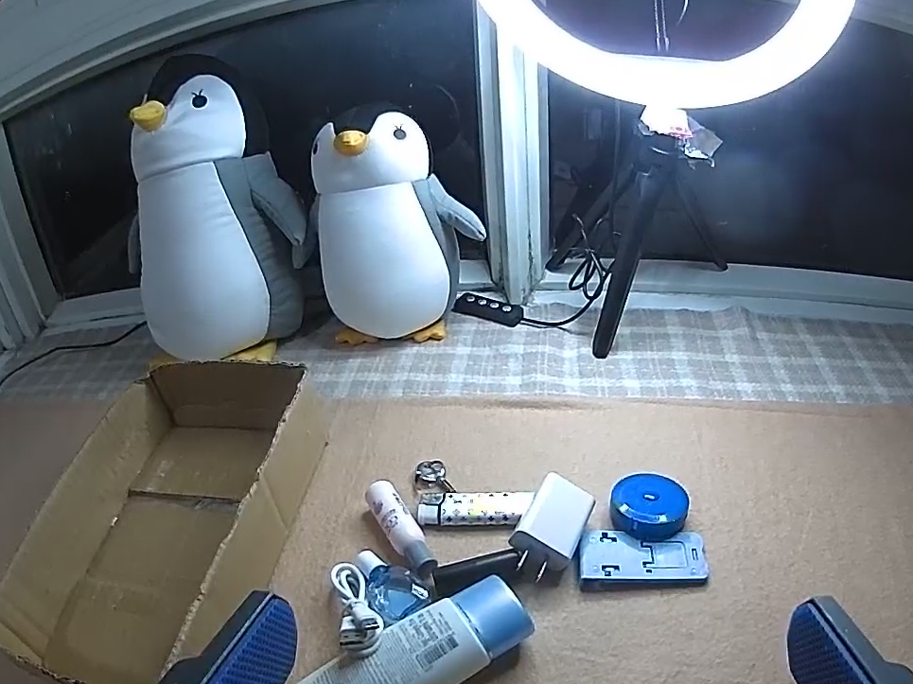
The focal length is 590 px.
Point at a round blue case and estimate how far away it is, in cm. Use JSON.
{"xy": [647, 505], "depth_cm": 35.6}
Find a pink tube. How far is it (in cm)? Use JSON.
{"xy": [389, 517], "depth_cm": 34.9}
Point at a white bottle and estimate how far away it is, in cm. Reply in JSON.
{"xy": [404, 667], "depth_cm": 26.7}
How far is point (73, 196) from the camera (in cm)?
52.4
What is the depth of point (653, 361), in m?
0.500
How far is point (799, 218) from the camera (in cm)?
55.1
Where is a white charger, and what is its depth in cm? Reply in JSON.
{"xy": [553, 517], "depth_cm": 33.7}
